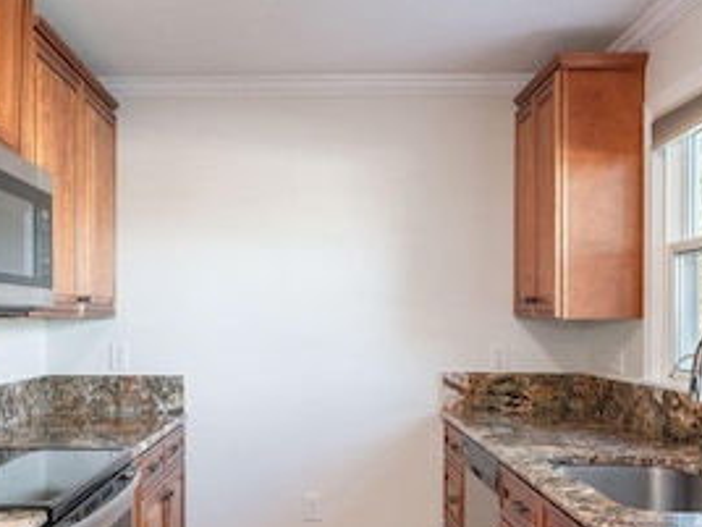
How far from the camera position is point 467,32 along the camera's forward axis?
2953mm

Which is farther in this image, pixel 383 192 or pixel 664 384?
pixel 383 192

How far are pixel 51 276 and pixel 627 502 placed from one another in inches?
76.8

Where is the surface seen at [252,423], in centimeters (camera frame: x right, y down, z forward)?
(-48, 78, 332)

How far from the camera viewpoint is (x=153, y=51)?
3070mm

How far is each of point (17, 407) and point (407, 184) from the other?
80.3 inches

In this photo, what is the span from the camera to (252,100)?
3457 millimetres

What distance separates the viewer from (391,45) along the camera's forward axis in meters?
3.07

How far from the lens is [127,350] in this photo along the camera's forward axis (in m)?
3.31

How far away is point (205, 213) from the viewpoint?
3.40 m

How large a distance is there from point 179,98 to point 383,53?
101 cm

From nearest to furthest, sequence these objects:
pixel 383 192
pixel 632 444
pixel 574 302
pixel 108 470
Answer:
pixel 108 470 < pixel 632 444 < pixel 574 302 < pixel 383 192

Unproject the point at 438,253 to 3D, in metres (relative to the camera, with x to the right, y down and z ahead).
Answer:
(0.41, -0.04, 3.47)

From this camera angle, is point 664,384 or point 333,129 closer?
point 664,384

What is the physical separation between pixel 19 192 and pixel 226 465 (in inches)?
69.3

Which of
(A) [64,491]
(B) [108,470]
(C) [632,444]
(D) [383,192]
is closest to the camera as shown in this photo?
(A) [64,491]

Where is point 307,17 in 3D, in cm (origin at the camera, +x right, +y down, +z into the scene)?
(-18, -91, 275)

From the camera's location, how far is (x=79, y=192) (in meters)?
2.83

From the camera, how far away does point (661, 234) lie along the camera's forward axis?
2.84 m

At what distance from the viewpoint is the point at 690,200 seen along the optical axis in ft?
9.17

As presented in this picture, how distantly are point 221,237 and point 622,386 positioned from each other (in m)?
1.91

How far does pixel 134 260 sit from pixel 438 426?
166cm

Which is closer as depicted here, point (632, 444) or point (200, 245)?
point (632, 444)
